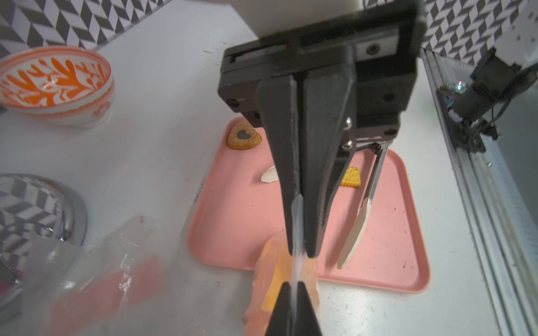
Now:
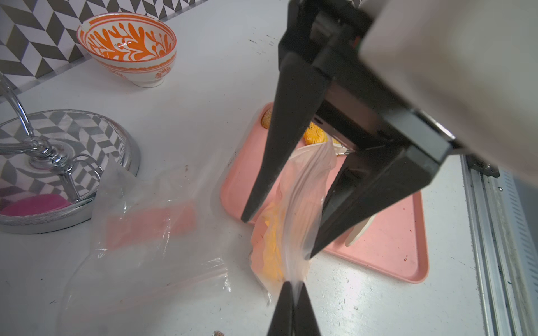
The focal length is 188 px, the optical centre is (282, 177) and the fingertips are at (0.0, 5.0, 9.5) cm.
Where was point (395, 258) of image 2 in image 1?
[393, 267]
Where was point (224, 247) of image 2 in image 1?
[199, 302]
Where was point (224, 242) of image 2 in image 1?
[198, 296]
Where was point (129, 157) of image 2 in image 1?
[70, 217]
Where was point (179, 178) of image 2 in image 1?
[133, 233]
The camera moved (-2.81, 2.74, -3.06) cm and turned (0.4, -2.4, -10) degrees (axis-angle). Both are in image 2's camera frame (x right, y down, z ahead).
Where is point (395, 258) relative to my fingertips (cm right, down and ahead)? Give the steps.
Match in image 1: (393, 267)
Lens distortion: small
Without the rotation = (393, 267) rotated by (-0.4, 2.4, 10) degrees = (386, 290)
Parallax in y = 290 - 258 = 32 px
Pixels from centre = 290 - 177 = 113 px
Depth = (focal length · move down - pixels from centre · move ahead) / parallax = (188 · 2.74 - 113 · (-3.06)) / 32 = (515.12 - (-345.78)) / 32 = 860.9 / 32 = 26.9 cm
Right of the camera ≈ 16.1 cm
Down from the camera ≈ 10.8 cm
Offset = (right, down, depth) - fingertips = (16.1, 10.8, 26.9) - (0.0, 5.0, 9.5) = (16.1, 5.8, 17.4) cm
Between the fingers? no
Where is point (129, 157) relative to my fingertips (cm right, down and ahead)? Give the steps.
Match in image 1: (70, 217)
Lens distortion: small
Without the rotation = (70, 217) rotated by (-0.4, 2.4, 10) degrees = (83, 181)
Parallax in x = 83 - 129 = -46 px
Pixels from centre = 83 - 282 = -199 px
Depth = (focal length · move right - pixels from centre · move ahead) / parallax = (188 · (-2.81) - (-199) · (-3.06)) / (-46) = (-528.28 - 608.94) / (-46) = -1137.22 / (-46) = 24.7 cm
Right of the camera ≈ -20.2 cm
Down from the camera ≈ -2.5 cm
Offset = (right, down, depth) - fingertips = (-20.2, -2.5, 24.7) - (0.0, 5.0, 9.5) = (-20.2, -7.5, 15.2) cm
Between the fingers? no
